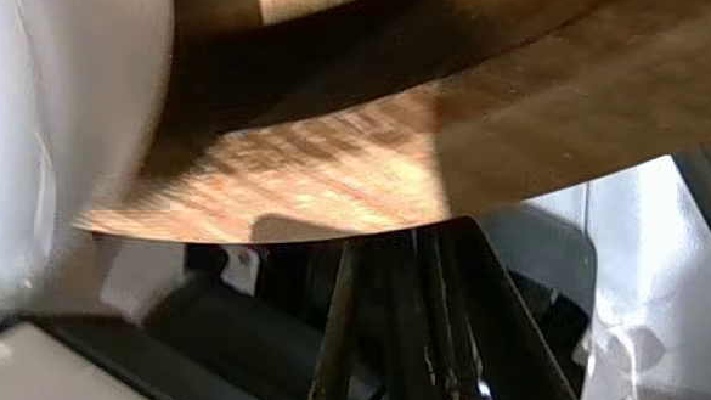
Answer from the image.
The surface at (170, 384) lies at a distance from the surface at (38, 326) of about 8 centimetres.
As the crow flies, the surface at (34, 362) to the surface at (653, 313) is 36 centimetres.
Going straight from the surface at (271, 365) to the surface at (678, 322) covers 25 centimetres.
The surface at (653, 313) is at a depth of 48 centimetres.
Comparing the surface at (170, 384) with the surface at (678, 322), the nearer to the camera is the surface at (170, 384).
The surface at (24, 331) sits 40 centimetres from the camera.
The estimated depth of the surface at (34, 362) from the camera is 38 centimetres.
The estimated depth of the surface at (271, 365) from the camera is 48 centimetres.
